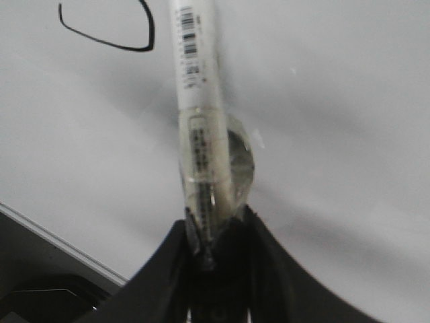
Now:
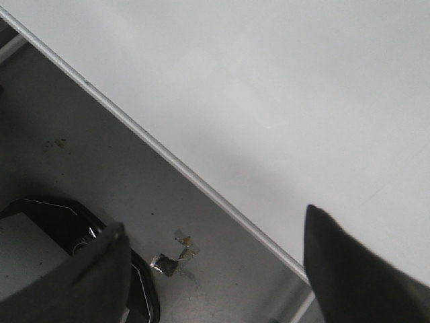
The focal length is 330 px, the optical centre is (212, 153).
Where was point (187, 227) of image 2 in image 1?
hidden
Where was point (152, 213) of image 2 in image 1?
hidden
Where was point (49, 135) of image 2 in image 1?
hidden
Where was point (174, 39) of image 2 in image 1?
[72, 151]
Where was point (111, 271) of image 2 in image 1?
on the gripper
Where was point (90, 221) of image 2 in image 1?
[92, 299]
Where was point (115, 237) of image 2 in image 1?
on the gripper
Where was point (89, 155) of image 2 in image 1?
hidden
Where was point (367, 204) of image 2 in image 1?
out of view
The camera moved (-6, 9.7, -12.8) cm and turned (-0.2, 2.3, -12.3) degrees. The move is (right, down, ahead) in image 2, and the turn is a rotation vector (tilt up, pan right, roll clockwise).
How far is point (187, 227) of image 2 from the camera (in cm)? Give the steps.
In image 1: hidden, so can't triangulate
Depth: about 106.9 cm
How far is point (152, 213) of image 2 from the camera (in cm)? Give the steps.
In image 1: hidden, so can't triangulate
Depth: about 107.2 cm
